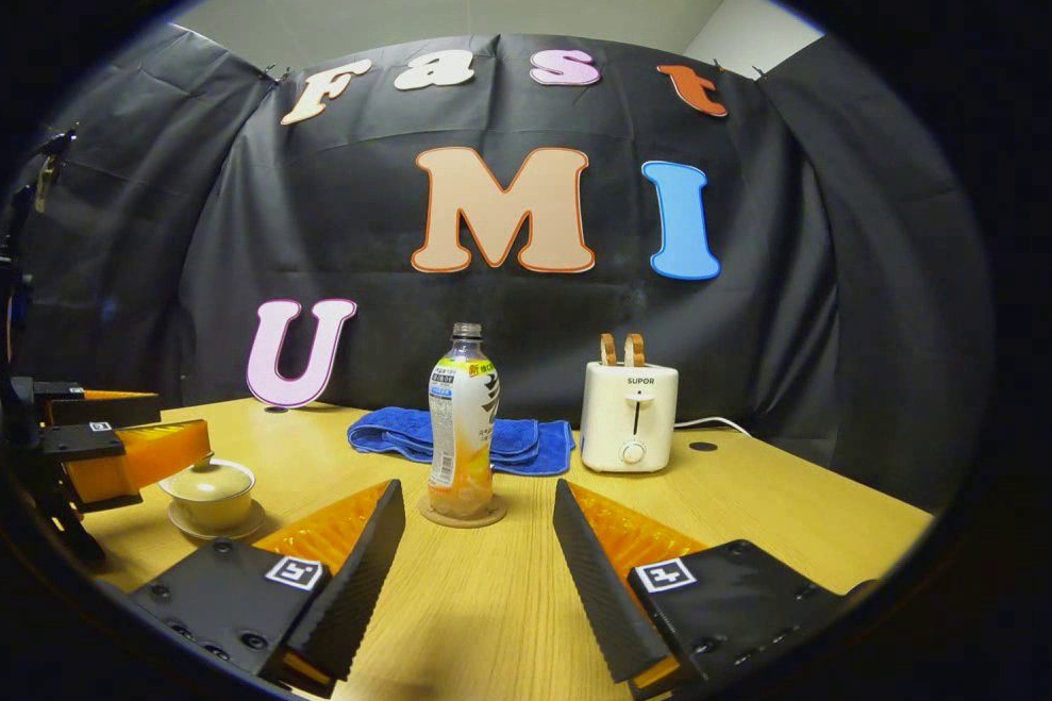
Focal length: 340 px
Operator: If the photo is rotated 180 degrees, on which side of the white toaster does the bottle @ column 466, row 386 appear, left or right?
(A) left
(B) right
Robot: B
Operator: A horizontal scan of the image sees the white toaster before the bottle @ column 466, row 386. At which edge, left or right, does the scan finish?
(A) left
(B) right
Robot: A
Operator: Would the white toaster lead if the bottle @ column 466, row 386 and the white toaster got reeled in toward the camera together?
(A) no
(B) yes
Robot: A
